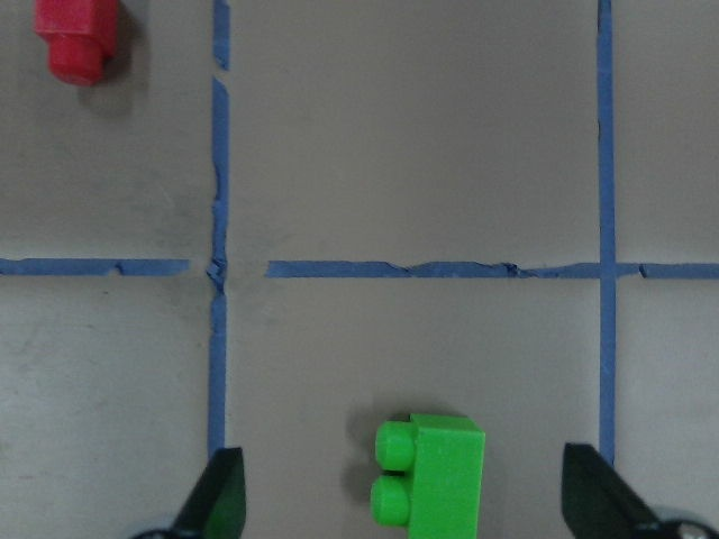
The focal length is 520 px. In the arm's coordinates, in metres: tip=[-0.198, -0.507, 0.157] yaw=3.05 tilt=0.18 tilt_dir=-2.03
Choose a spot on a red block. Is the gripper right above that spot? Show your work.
Red block: pixel (79, 28)
Going straight down, the gripper lands at: (365, 379)
Error right in the picture ≈ -0.153 m
Error up in the picture ≈ 0.199 m
Picture right, in the arm's axes = (cos(yaw), sin(yaw)) = (cos(3.05), sin(3.05)) = (-0.996, 0.091)
Picture up, in the arm's axes = (-sin(yaw), cos(yaw)) = (-0.091, -0.996)
Move = error right × picture right + error up × picture up = -0.153 × (-0.996, 0.091) + 0.199 × (-0.091, -0.996) = (0.134, -0.212) m
Goal = tip + move = (-0.198, -0.507) + (0.134, -0.212) = (-0.064, -0.719) m
Length of the move = √(0.134² + (-0.212)²) = 0.251 m
Lined up (within 0.02 m)? 0.251 ≥ 0.02, so no
